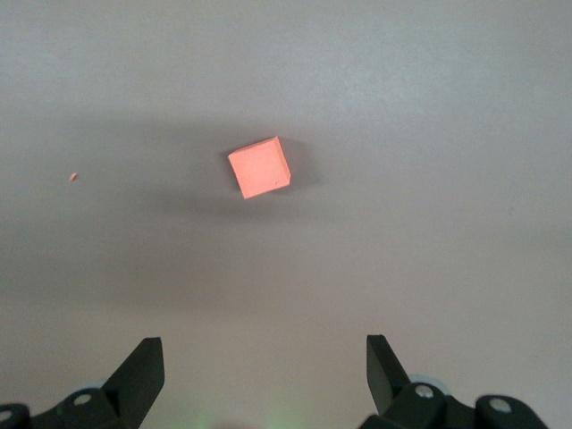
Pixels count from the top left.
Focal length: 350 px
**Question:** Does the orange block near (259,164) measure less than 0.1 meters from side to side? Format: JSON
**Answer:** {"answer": true}

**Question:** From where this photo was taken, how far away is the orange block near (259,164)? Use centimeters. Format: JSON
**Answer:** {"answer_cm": 43.9}

